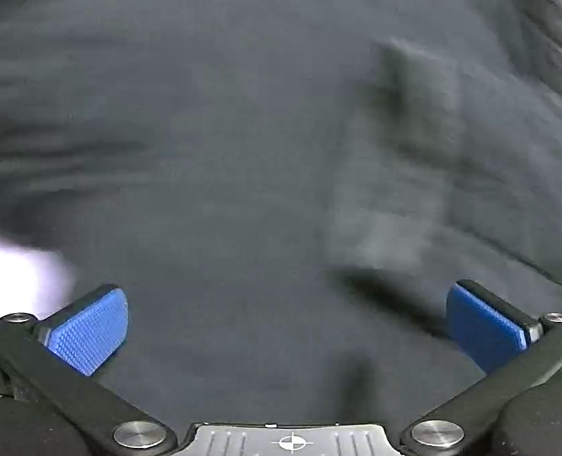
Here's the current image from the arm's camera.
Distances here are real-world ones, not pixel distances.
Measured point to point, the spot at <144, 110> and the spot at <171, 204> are 37 millimeters apart.
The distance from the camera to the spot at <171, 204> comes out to 181 millimeters.
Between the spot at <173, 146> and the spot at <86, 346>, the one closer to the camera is the spot at <86, 346>.
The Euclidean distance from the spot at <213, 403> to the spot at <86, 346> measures 66 millimeters.
